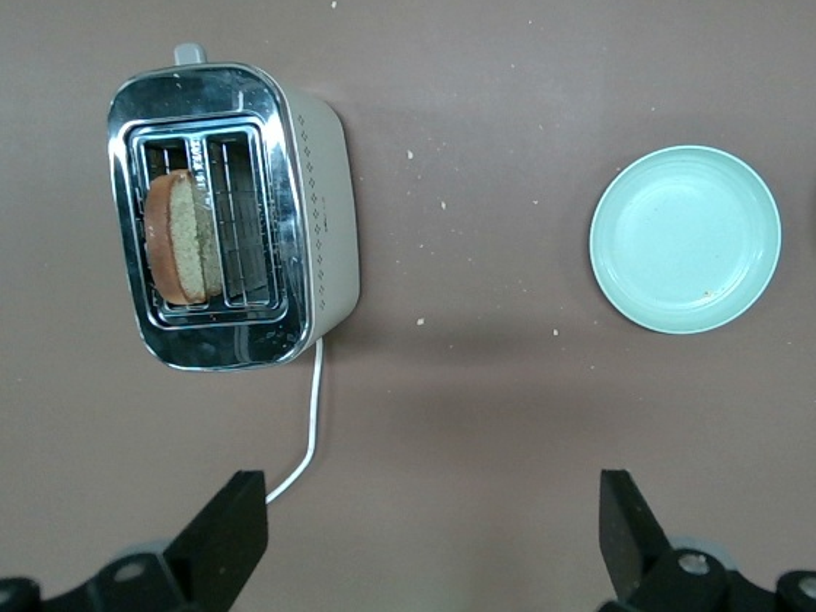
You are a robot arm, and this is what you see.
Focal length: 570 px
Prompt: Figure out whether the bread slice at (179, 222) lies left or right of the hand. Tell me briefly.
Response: Left, no doubt.

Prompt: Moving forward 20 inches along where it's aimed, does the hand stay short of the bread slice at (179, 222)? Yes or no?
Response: no

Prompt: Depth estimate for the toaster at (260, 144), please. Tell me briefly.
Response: Estimated at 17.3 inches.

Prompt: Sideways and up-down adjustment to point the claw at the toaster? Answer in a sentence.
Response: Shift 6.1 inches left and 5.3 inches up.

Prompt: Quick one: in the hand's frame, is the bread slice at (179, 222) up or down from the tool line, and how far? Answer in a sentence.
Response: Shift 2.9 inches up.

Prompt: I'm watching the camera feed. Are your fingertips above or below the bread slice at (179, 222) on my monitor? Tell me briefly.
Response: In the picture, the fingertips are below the bread slice at (179, 222).

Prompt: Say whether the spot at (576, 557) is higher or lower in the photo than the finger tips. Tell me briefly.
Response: The spot at (576, 557) is lower in the photo.

